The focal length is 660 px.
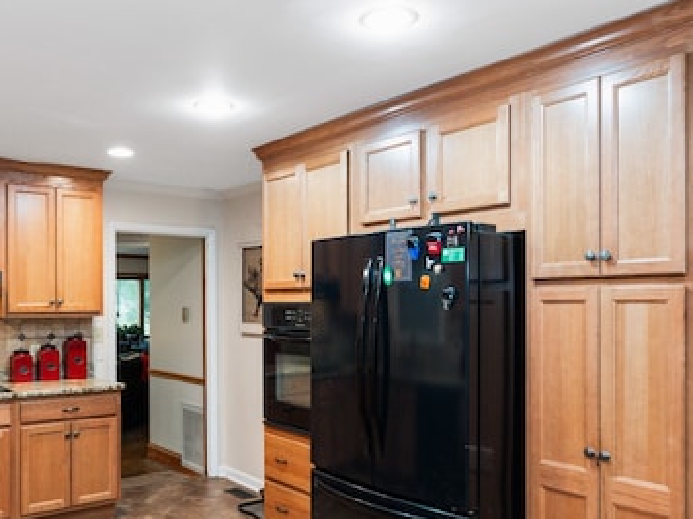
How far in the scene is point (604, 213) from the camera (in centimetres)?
237

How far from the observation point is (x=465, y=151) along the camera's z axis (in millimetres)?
2828

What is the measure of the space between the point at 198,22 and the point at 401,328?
1335mm

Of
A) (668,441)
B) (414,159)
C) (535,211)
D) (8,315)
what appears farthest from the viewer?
(8,315)

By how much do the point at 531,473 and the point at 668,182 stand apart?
1133 millimetres

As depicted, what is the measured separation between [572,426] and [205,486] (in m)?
3.51

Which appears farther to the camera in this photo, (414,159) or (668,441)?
(414,159)

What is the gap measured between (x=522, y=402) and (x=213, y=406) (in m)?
3.43

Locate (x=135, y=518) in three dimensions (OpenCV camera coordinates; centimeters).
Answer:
(-144, 177, 423)

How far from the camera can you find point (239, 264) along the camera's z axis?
5.27 m

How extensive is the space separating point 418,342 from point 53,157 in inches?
110

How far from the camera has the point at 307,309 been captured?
3.50m

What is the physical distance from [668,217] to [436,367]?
895mm

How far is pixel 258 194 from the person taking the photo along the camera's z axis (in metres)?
5.15

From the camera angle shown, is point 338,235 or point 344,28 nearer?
point 344,28

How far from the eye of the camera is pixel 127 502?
4598 mm

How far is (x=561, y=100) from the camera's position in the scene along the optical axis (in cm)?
254

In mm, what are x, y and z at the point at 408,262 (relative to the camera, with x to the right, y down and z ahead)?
(233, 18, 2591)

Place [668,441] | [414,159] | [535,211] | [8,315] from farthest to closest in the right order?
[8,315] → [414,159] → [535,211] → [668,441]

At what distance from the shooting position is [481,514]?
94.0 inches

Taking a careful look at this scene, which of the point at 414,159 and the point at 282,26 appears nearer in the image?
the point at 282,26

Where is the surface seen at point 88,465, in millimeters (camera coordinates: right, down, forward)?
(-1665, 1328, 3999)

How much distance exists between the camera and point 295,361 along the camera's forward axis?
142 inches
